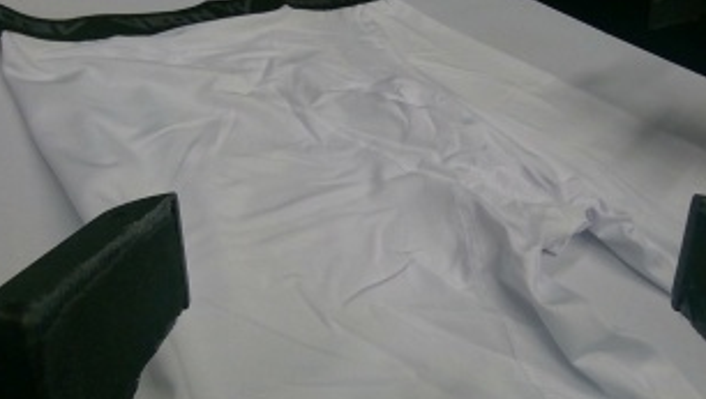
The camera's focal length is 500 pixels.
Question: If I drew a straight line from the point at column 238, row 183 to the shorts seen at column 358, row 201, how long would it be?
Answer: 2.3in

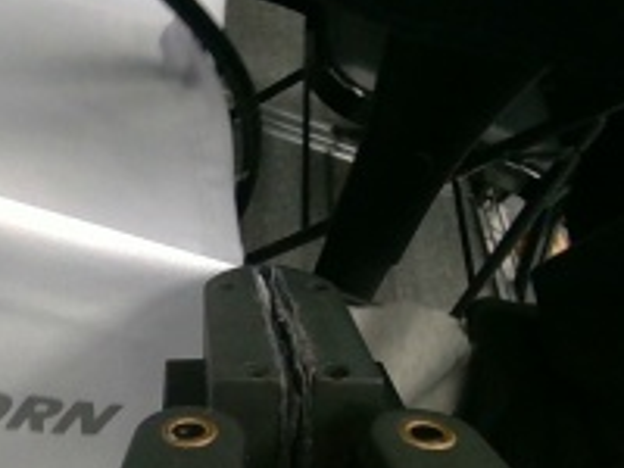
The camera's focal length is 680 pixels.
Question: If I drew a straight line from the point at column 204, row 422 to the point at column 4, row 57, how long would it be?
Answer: 8.7in

